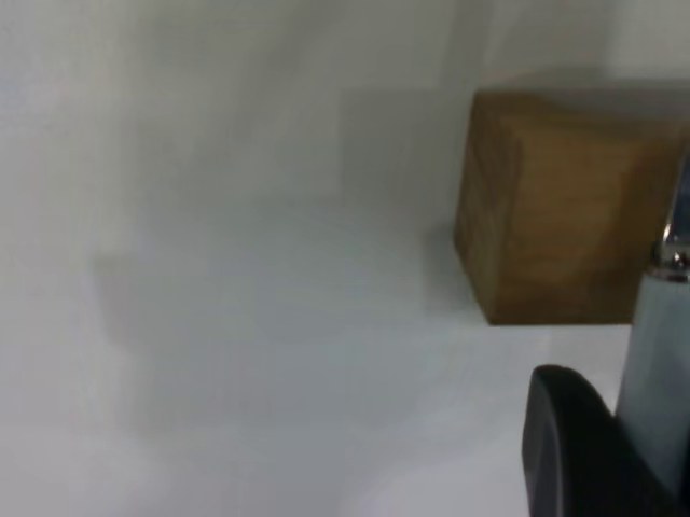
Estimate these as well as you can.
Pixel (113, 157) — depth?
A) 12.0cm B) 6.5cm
A
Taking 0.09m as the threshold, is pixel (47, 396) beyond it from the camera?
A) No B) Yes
B
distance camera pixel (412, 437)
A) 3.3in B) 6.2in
B
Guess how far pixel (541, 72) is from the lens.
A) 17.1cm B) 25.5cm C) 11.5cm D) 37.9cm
C
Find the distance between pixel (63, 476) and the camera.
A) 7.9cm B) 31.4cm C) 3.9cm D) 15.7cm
D
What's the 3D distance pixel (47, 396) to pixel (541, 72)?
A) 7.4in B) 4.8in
B
